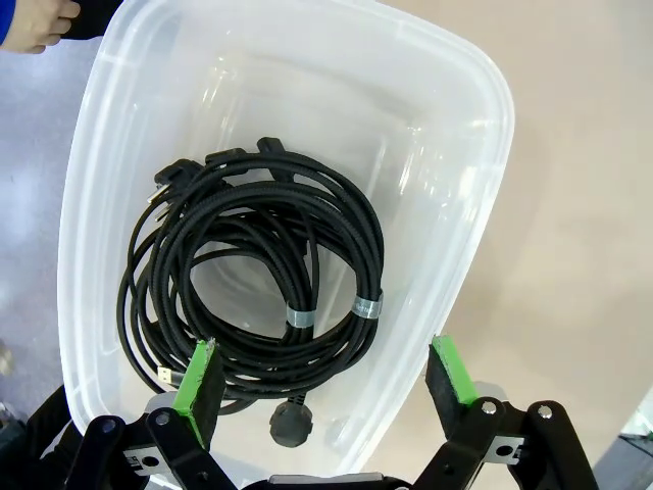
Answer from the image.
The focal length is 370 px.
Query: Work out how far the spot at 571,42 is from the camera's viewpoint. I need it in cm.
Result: 22.1
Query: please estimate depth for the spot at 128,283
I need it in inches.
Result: 9.1
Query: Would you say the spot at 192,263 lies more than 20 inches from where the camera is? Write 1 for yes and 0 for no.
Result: 0
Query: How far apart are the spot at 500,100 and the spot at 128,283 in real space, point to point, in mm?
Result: 247
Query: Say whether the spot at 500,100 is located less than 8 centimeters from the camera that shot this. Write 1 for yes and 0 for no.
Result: 0
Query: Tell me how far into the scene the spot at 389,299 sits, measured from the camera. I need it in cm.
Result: 28.7
